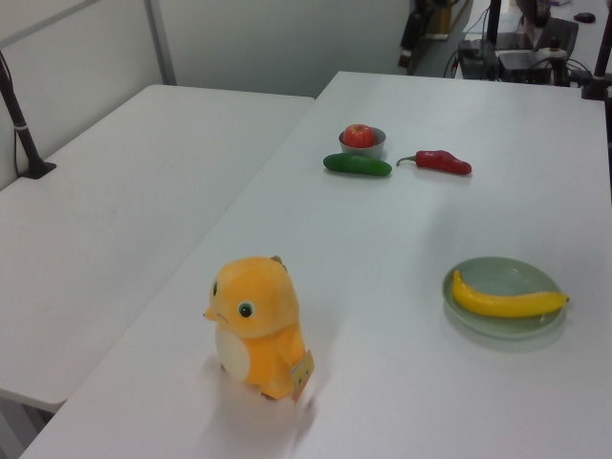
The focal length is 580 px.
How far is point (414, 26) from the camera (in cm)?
103.0
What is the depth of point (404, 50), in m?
1.07
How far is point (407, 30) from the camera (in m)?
1.04
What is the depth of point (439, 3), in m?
1.03
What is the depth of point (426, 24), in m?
1.06
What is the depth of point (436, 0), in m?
1.03
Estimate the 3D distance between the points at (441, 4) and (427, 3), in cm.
2.5
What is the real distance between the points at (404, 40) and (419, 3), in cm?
6.8
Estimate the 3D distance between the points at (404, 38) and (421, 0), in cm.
7.0
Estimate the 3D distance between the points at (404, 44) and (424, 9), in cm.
6.8
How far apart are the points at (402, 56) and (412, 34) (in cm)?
5.4
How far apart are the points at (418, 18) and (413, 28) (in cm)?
1.8
